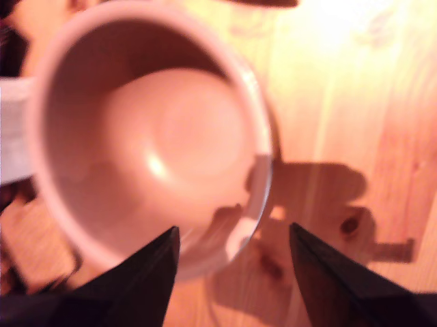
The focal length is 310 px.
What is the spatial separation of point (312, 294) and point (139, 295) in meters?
0.06

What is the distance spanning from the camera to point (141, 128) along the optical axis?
238 millimetres

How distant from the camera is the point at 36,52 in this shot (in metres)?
0.25

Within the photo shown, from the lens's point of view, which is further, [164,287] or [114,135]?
[114,135]

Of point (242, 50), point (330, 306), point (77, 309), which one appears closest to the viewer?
point (77, 309)

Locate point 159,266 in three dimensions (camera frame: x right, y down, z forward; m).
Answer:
(-0.021, 0.035, 0.105)

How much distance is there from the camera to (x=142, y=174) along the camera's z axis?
0.24 m

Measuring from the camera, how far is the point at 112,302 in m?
0.08

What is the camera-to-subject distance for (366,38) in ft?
0.61

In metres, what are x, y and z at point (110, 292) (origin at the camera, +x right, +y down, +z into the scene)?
(-0.029, 0.034, 0.081)

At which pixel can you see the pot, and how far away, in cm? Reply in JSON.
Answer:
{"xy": [146, 136], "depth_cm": 24.1}

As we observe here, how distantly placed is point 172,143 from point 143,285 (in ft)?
0.51

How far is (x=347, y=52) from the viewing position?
19.2 cm

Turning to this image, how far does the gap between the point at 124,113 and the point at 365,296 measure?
0.20 m

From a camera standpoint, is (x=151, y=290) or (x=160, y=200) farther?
(x=160, y=200)

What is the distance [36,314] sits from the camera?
5.5 cm

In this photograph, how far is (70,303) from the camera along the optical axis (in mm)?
61

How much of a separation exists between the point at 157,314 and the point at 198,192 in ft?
0.44
